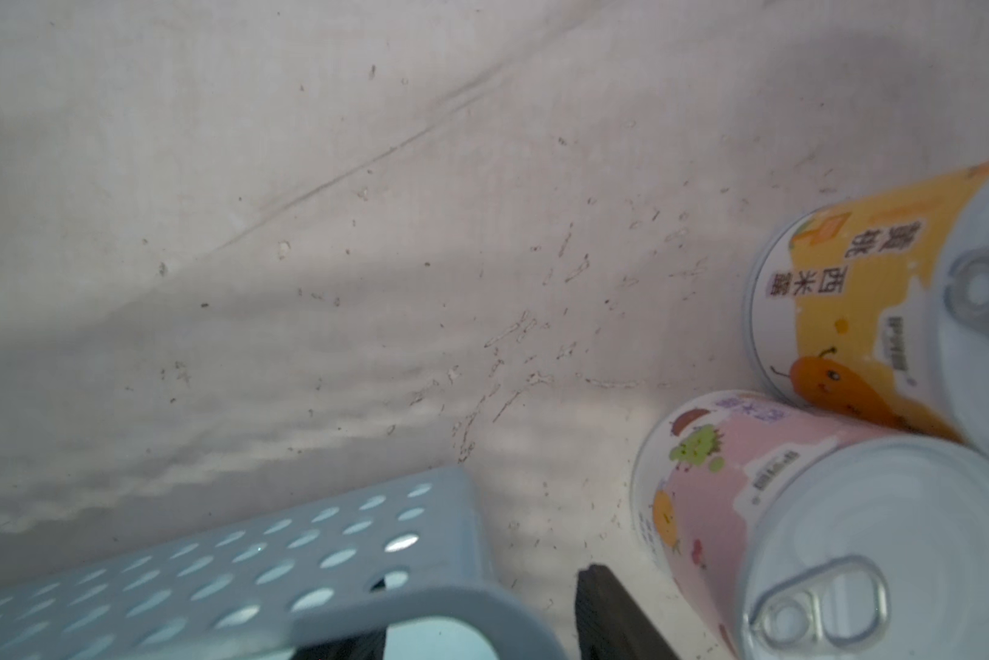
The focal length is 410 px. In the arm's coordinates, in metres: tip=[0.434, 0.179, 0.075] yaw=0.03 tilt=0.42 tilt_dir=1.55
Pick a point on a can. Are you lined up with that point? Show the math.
Can: at (907, 295)
Going straight down, the gripper lands at: (476, 496)
Error right in the image ≈ 0.101 m
Error up in the image ≈ 0.064 m
Image right, in the arm's axes = (cos(yaw), sin(yaw)) = (cos(0.03), sin(0.03)) = (1.000, 0.030)
Image up, in the arm's axes = (-sin(yaw), cos(yaw)) = (-0.030, 1.000)
Move = error right · image right + error up · image up = 0.101 · (1.000, 0.030) + 0.064 · (-0.030, 1.000) = (0.099, 0.067) m
Target = tip + move = (0.434, 0.179) + (0.099, 0.067) = (0.533, 0.246) m
Distance to move = √(0.099² + 0.067²) = 0.120 m
Lined up (within 0.02 m)? 0.120 ≥ 0.02, so no
